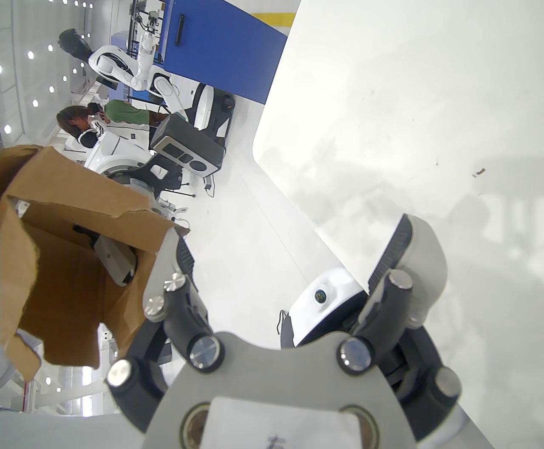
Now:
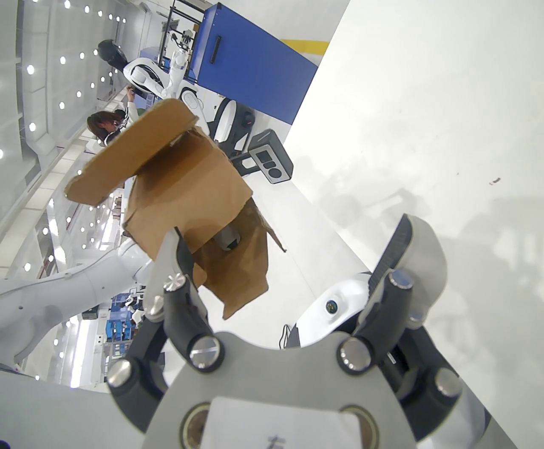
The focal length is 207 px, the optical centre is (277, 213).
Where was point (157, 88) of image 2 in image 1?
[125, 77]
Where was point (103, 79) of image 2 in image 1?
[75, 70]
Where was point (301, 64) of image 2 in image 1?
[273, 38]
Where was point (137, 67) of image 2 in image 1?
[102, 56]
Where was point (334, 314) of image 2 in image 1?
[323, 303]
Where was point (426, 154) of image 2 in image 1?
[402, 140]
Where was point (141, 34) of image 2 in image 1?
[111, 18]
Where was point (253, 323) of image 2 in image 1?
[250, 310]
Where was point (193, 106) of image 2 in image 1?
[167, 93]
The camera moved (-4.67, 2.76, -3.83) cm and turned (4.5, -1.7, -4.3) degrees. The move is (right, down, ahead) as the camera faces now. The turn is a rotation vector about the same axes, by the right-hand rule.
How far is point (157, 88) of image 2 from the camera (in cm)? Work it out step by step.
In image 1: (125, 77)
Lens distortion: too large to triangulate
Estimated depth ≈ 175.9 cm
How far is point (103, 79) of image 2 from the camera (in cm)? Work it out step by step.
In image 1: (75, 70)
Lens distortion: too large to triangulate
Estimated depth ≈ 467.2 cm
